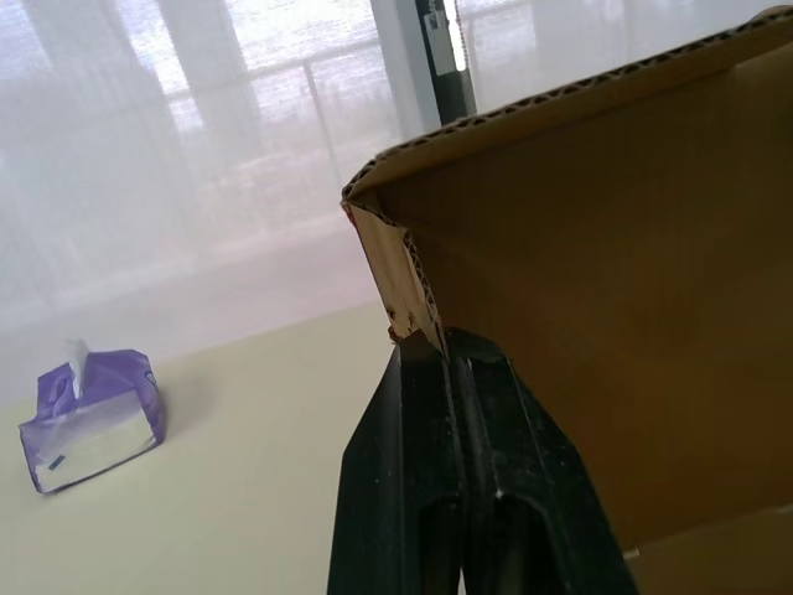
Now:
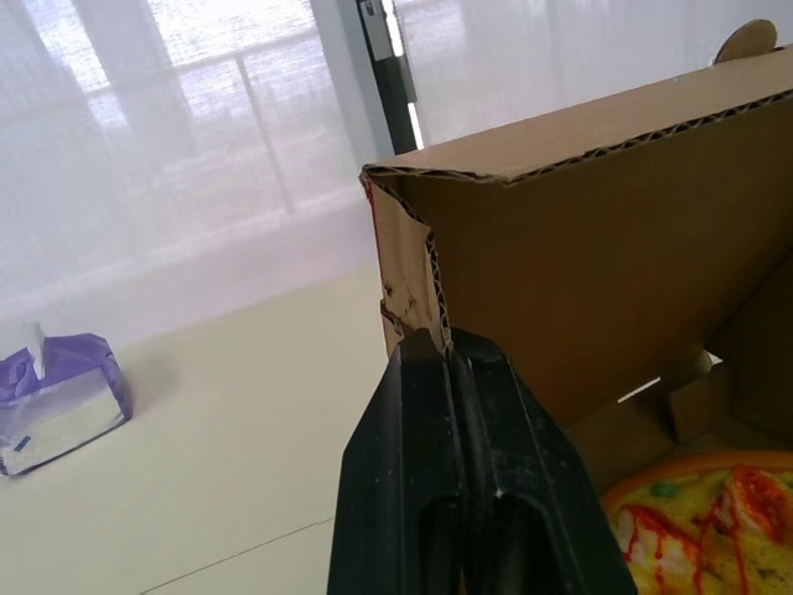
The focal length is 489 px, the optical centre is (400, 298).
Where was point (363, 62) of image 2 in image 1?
[422, 74]
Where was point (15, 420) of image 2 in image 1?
[51, 439]
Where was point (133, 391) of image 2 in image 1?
[169, 410]
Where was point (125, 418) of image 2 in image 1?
[158, 441]
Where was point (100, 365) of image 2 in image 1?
[136, 387]
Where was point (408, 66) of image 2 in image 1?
[470, 80]
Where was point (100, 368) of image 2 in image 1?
[136, 391]
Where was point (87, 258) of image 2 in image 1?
[141, 266]
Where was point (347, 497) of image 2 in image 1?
on the gripper
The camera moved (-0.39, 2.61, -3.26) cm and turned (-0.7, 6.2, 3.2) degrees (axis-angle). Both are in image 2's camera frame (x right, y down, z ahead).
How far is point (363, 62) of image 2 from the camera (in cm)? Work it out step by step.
Same point in image 1: (422, 74)
Lens distortion: small
Corrected for the turn = (422, 74) rotated by (0.7, -6.2, -3.2) degrees = (356, 67)
Shift in x = 356 - 363 = -7 px, too small to triangulate
Estimated depth ≈ 70.1 cm
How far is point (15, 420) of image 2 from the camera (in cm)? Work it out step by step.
Same point in image 1: (51, 439)
Lens distortion: too large to triangulate
Estimated depth ≈ 38.2 cm
